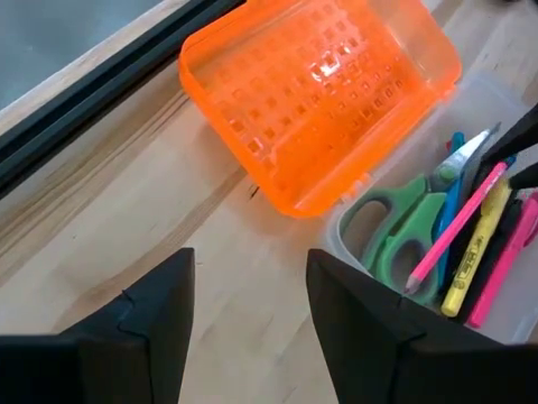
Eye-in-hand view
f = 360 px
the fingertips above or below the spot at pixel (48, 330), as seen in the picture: Above.
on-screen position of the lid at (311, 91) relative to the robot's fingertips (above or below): Above.
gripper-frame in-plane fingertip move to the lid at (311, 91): Right: 5.5 cm, up: 4.3 cm.
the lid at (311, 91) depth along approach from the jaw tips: 19.0 cm.
